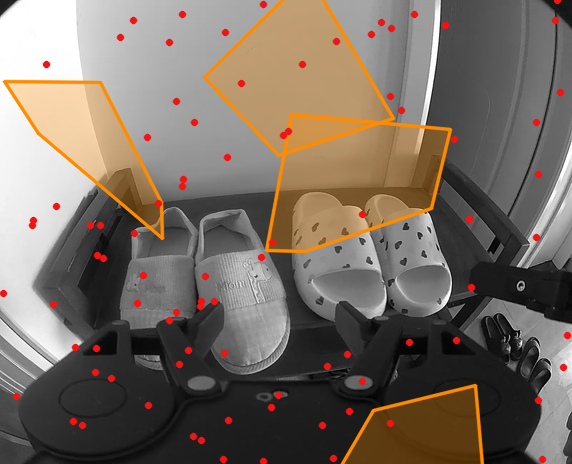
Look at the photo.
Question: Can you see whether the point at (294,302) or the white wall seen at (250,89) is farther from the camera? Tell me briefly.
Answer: The white wall seen at (250,89), it's more distant.

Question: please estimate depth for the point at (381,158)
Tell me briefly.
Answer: It's about 0.519 m away.

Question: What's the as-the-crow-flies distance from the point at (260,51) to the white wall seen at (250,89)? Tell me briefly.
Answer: 0.072 m

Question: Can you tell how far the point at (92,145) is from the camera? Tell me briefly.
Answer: Around 0.371 m.

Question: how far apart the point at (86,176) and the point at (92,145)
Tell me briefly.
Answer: Straight line: 0.064 m.

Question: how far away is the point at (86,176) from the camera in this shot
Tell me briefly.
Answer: I'd estimate 0.362 m.

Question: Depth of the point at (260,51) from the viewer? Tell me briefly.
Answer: Maybe 0.349 m.

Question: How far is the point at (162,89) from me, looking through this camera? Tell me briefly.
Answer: 0.362 m or so.

